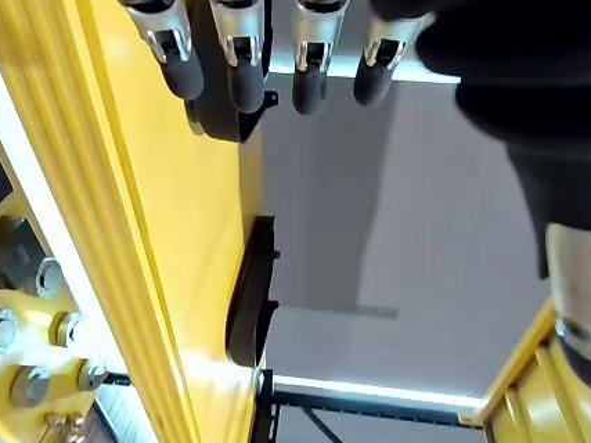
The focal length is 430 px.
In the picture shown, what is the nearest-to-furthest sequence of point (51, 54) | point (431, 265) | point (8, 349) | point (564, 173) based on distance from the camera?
point (564, 173), point (51, 54), point (8, 349), point (431, 265)

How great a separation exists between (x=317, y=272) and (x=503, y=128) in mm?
1169

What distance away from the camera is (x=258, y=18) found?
138 millimetres

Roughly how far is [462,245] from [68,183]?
1.09 metres

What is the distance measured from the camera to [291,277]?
1.25 meters

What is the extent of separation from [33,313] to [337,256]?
73.6 centimetres

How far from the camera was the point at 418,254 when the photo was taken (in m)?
1.18

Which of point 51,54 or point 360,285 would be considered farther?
point 360,285

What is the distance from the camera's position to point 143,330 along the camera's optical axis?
286 mm

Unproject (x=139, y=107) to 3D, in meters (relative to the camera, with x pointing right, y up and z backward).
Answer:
(-0.083, 0.061, -0.227)

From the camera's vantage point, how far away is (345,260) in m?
1.20

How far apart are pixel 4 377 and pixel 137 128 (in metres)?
0.79

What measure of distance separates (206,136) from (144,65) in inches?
5.30

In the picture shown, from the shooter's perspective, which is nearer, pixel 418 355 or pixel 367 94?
pixel 367 94

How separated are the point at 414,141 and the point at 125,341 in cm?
83.1

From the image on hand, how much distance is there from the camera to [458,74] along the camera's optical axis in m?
0.07

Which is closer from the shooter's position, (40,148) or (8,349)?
(40,148)

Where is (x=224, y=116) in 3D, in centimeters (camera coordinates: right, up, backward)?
(-5.5, 8.1, -33.3)

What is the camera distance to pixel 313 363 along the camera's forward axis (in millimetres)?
1488

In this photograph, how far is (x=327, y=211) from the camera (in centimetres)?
110.5

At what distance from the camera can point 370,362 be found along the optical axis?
1471mm

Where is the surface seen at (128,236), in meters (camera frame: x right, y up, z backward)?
(-0.093, -0.008, -0.234)

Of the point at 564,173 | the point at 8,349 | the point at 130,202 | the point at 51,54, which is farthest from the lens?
the point at 8,349
